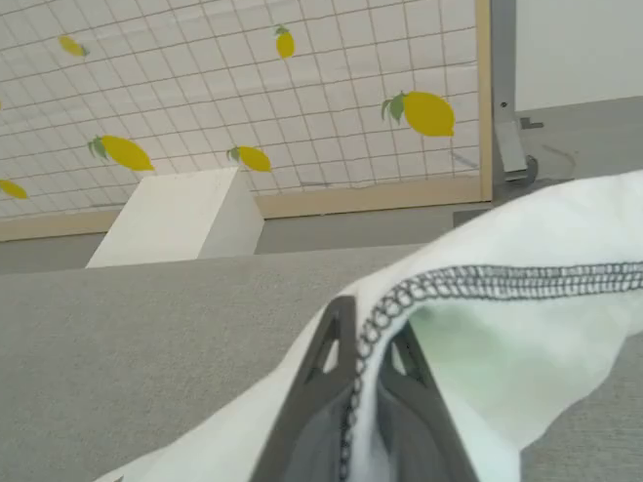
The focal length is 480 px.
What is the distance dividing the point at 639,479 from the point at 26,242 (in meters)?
1.36

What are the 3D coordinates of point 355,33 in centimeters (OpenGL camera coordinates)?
(5.2, 31.0, -72.9)

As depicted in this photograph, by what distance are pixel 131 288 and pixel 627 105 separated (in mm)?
952

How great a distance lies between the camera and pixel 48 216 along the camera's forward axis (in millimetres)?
1163

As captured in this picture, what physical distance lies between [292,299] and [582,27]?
775 mm

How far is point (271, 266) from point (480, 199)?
2.010ft

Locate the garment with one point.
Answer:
(542, 306)

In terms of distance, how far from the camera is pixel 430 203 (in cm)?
93.3

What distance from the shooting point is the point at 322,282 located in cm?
37.0

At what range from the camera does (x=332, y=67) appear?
774mm

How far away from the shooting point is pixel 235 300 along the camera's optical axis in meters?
0.38

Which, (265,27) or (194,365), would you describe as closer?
(194,365)

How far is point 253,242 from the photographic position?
3.250 ft

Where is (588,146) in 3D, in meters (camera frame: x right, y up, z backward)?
(0.532, 0.187, -0.931)

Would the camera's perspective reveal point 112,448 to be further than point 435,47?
No

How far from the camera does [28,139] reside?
39.26 inches

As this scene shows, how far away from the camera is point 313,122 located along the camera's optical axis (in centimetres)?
85.1

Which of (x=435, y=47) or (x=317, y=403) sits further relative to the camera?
(x=435, y=47)
